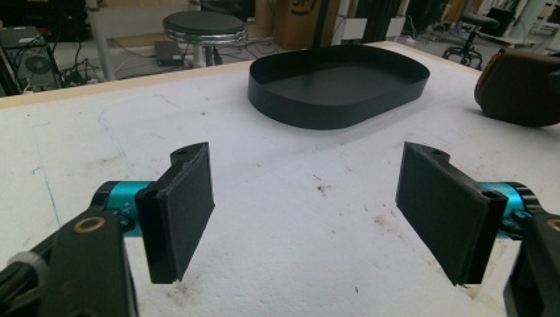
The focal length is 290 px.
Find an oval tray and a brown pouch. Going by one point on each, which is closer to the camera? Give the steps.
Oval tray: at (321, 89), depth ≈ 39.8 cm
Brown pouch: at (515, 90), depth ≈ 35.1 cm
Compare the depths: 35.1 < 39.8
Answer: brown pouch
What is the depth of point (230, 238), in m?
0.188
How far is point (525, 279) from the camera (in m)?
0.068
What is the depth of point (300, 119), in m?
0.301
